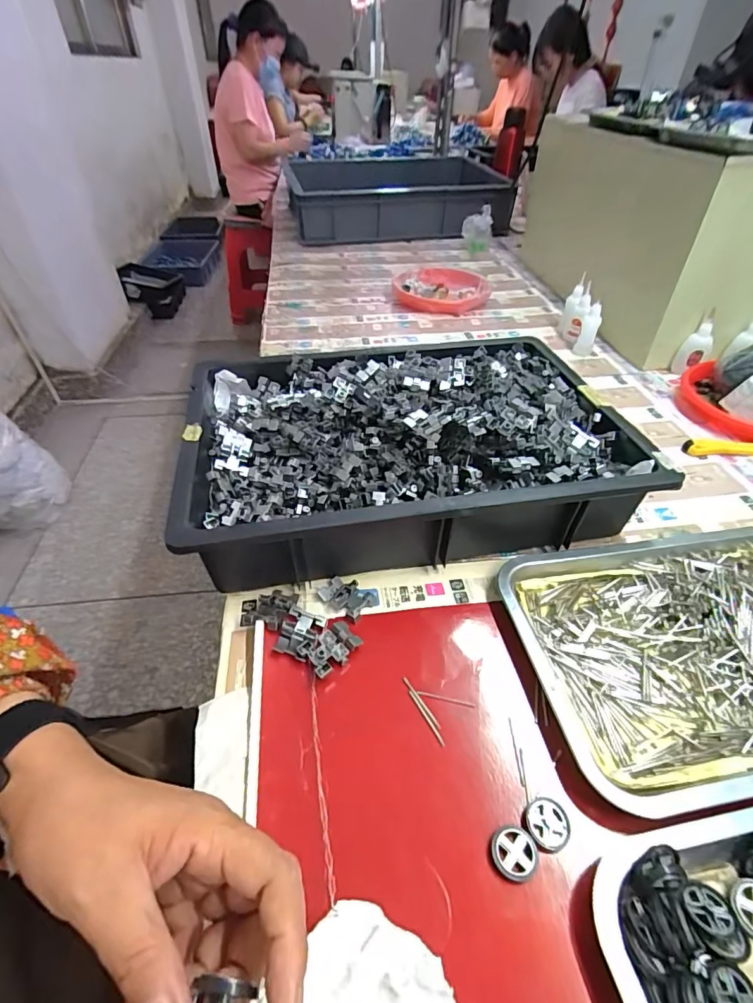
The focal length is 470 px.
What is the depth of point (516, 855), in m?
0.279
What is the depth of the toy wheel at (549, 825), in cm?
29.4
